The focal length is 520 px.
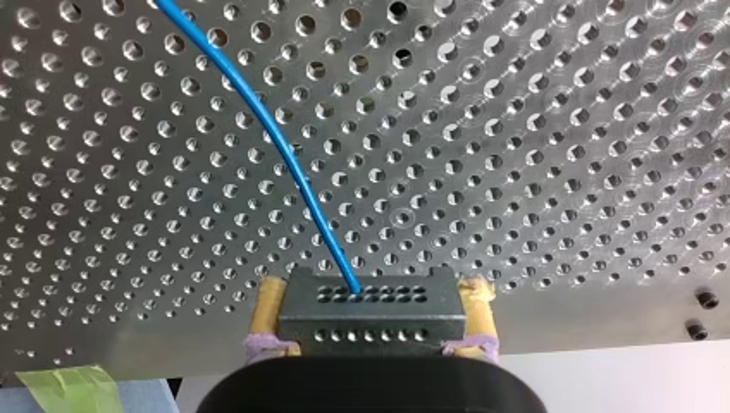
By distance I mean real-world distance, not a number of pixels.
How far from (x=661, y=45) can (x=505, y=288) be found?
0.513ft

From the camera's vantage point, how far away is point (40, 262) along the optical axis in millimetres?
319

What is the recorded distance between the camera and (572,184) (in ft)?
0.897

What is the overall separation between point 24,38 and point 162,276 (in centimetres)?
15.0

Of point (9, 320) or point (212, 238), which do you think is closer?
point (212, 238)

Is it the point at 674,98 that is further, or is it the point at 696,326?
the point at 696,326

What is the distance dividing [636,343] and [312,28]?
0.287 m

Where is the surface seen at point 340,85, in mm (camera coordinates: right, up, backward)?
(-13, 64, -244)

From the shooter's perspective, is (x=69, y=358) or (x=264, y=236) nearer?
(x=264, y=236)

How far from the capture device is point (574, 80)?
23.6 centimetres

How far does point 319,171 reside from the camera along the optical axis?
10.65 inches

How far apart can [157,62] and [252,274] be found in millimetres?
135

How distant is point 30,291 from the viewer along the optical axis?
0.335m

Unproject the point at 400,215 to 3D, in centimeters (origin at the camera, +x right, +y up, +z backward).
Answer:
(1.9, 0.3, -29.1)

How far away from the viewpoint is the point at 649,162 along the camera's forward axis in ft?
0.856

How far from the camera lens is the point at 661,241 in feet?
0.956

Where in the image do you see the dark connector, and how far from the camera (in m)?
(374, 310), 0.108 m

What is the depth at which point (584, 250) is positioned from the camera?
0.298 metres

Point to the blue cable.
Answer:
[278,141]
